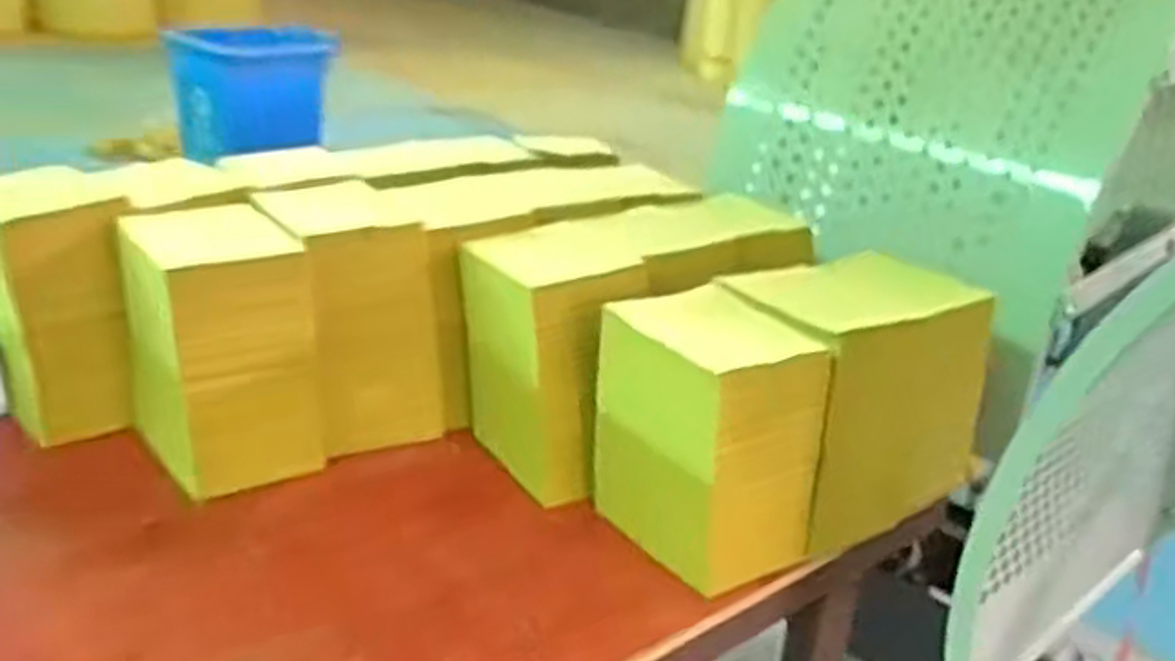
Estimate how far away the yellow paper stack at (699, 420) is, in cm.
92.4
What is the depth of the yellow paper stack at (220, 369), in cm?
97.9
